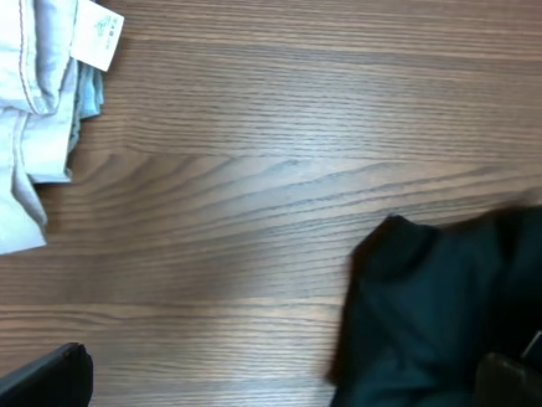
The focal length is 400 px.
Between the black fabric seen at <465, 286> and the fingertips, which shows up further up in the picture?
the black fabric seen at <465, 286>
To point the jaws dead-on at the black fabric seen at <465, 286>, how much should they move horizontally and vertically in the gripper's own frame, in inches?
6.0 right, 5.0 down
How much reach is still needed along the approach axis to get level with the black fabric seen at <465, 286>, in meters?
0.215
